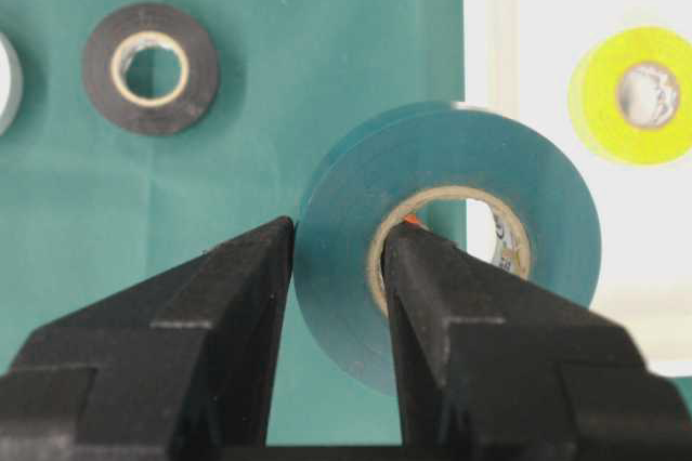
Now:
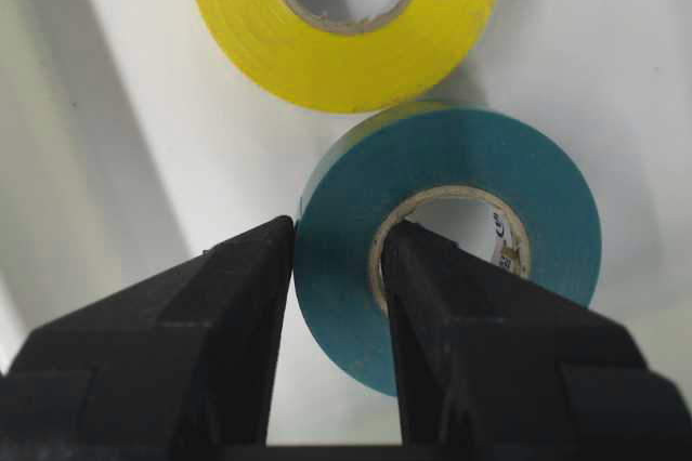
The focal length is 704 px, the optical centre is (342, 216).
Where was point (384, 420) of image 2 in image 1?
hidden
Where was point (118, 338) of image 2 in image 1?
on the gripper
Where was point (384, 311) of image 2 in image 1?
moved
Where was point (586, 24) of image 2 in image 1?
out of view
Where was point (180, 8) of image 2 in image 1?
[555, 94]
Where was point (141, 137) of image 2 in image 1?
hidden
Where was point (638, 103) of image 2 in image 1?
out of view
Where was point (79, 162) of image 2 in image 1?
hidden
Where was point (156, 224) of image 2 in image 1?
hidden
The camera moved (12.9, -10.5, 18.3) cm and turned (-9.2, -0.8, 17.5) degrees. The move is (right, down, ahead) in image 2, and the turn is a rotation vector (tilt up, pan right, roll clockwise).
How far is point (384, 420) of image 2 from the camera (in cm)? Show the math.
In image 1: hidden, so can't triangulate
Depth ≈ 20.5 cm
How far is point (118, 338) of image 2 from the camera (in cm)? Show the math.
In image 1: it moves with the camera, so can't triangulate
Depth ≈ 8.7 cm
